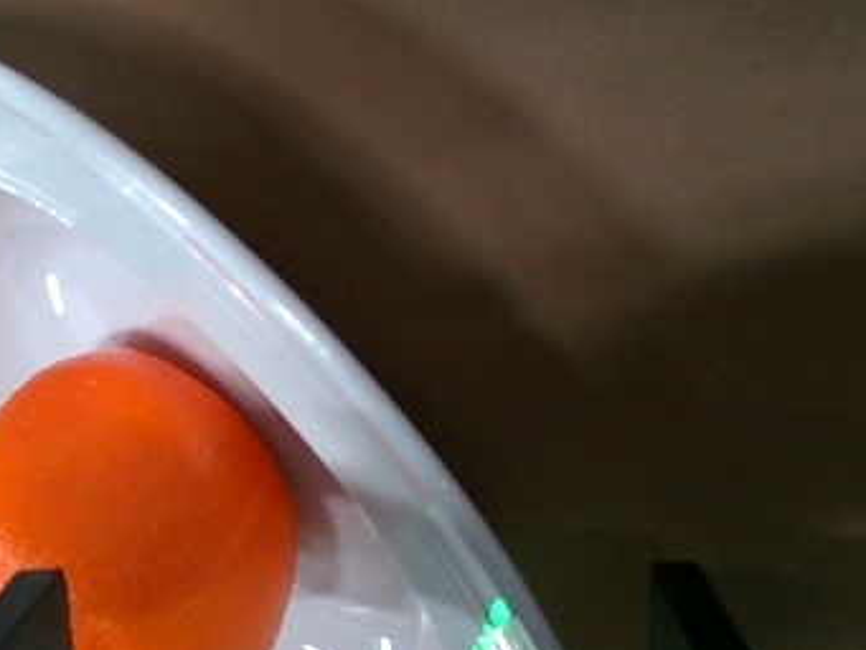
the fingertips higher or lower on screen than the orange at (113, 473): Lower.
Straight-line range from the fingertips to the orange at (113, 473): 5.0 cm.
